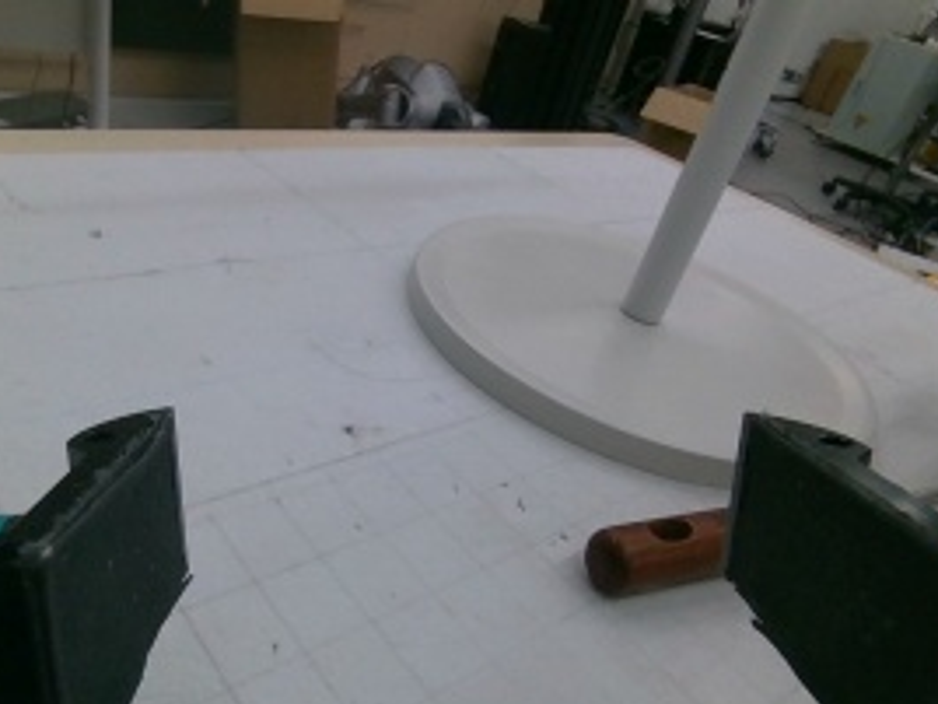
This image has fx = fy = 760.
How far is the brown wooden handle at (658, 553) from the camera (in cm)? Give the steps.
Real span ≈ 1.8 cm
Edges: (652, 519), (664, 585)
Span in the image = √((664 - 652)² + (585 - 519)²) = 67 px
Distance = focal length × real span / span in the image = 760 × 1.8 / 67 = 20.4 cm
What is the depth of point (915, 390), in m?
0.377
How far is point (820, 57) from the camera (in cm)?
423.8
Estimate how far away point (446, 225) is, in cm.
38.4
